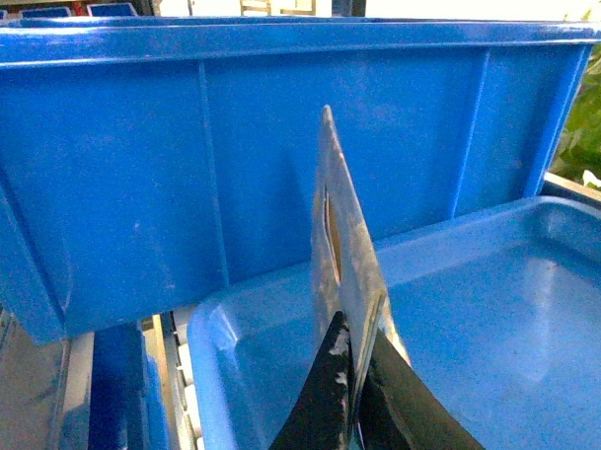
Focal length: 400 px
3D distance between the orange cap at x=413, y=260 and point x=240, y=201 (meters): Not found.
